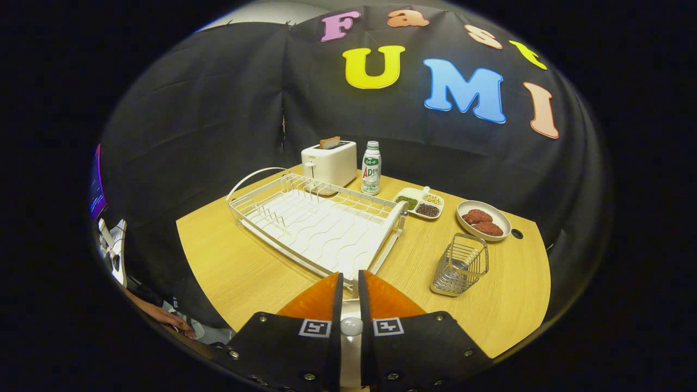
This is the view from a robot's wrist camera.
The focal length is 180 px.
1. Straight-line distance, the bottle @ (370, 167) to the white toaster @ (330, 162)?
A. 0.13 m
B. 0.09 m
A
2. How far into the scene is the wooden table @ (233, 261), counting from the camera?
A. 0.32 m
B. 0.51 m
A
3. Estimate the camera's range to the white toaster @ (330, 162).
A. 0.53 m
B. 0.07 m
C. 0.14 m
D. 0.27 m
A
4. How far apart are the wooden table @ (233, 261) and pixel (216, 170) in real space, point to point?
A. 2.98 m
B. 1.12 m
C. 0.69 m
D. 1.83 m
C
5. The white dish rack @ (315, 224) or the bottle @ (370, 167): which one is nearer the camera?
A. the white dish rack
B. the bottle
A
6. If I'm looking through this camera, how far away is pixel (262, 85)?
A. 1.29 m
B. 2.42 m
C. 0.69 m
C
